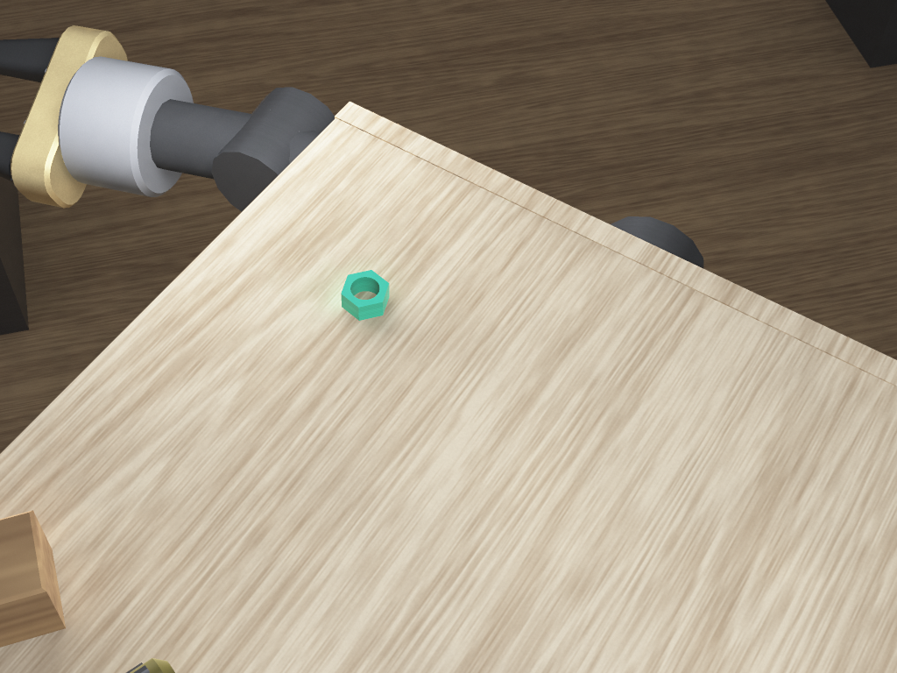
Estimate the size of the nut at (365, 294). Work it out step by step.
True span: about 1.4 cm
Edges: (341, 297), (388, 293)
Span in pixels = sqrt((388 - 341)^2 + (297 - 293)^2) = 47 px
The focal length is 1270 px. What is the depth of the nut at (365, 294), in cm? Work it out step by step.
Depth = focal length * true span / span in pixels = 1270 * 1.4 / 47 = 37.8 cm
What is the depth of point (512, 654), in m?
0.319
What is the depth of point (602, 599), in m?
0.328
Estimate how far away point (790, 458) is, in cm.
35.5
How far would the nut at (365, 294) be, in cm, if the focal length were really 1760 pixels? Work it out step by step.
Depth = focal length * true span / span in pixels = 1760 * 1.4 / 47 = 52.4 cm
